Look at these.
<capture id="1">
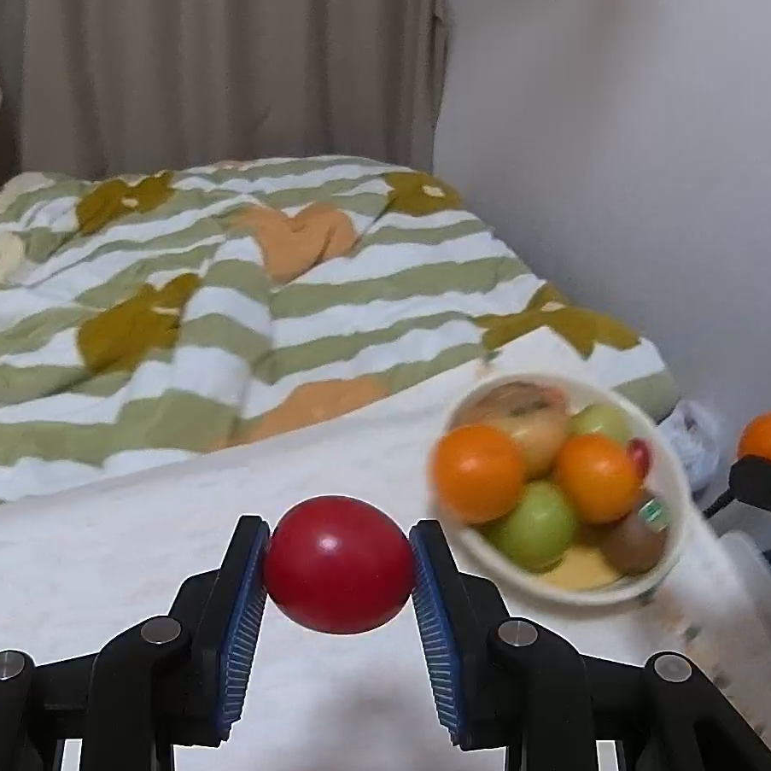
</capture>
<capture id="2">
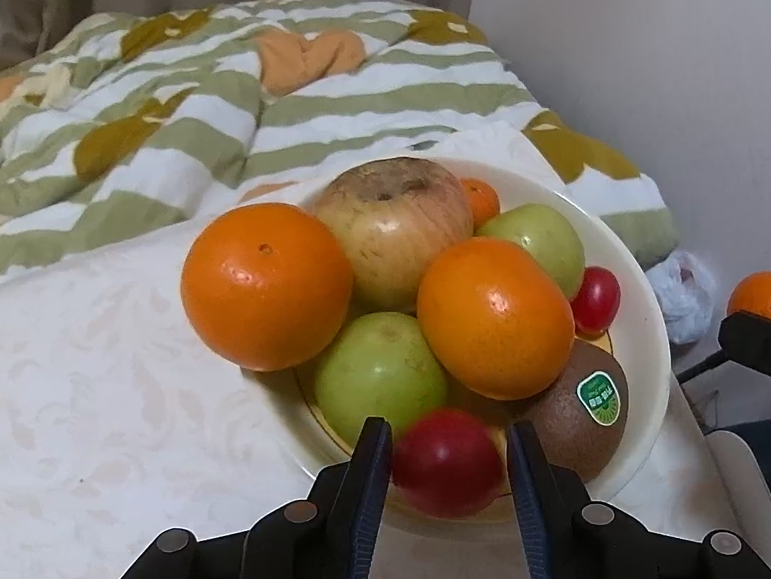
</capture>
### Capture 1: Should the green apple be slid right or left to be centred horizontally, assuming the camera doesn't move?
Left

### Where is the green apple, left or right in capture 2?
Right

